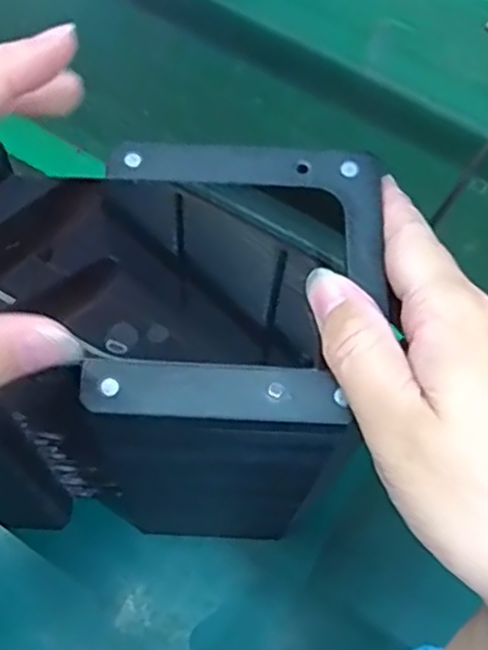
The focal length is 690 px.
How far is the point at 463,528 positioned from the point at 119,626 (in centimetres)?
27.7

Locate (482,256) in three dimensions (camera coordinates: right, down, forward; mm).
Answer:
(183, -50, 550)

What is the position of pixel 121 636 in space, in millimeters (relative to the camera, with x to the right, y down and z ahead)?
(-73, 186, 393)

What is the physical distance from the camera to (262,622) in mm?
398

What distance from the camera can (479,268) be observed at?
54.7 centimetres

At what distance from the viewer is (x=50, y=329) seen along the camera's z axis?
0.198 metres

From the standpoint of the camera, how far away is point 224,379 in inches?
9.00

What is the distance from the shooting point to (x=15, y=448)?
0.311m

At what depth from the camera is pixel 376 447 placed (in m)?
0.205

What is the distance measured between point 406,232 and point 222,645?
27.5 centimetres

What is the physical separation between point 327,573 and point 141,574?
113 mm

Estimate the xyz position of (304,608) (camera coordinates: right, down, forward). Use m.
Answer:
(0.035, 0.171, 0.400)

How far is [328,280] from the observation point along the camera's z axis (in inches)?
9.37

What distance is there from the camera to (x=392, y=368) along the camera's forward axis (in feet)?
0.685

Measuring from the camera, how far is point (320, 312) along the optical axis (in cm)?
23.5
